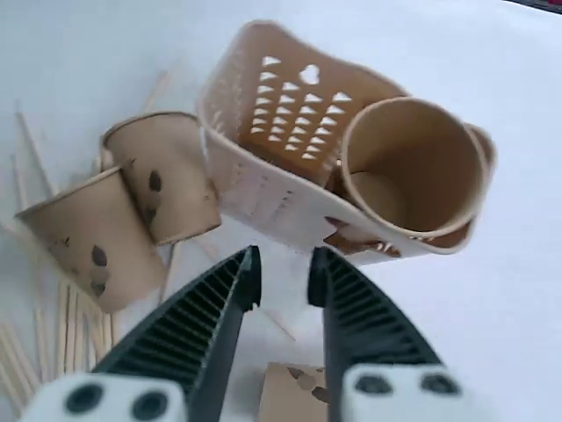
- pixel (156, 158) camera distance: 0.262m
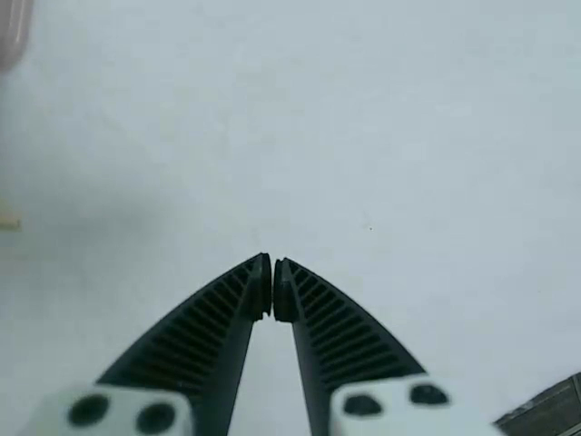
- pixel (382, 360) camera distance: 0.089m
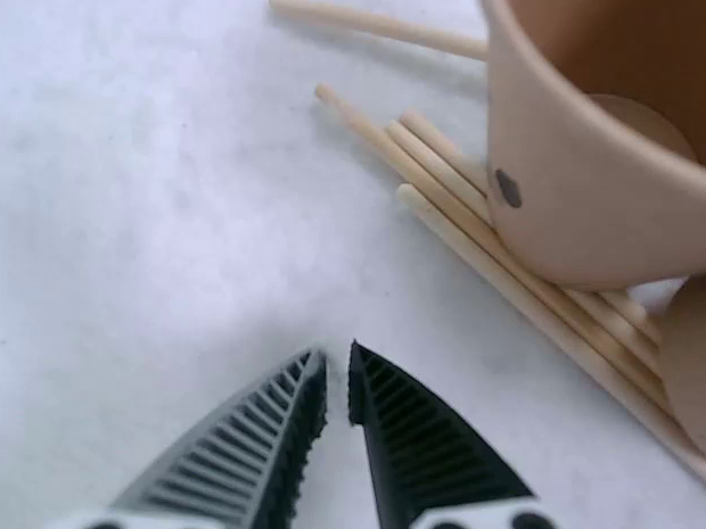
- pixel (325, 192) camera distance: 0.150m
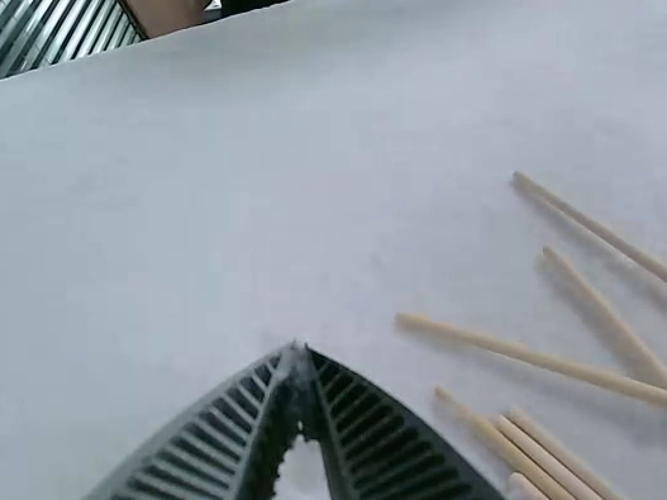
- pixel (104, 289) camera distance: 0.298m
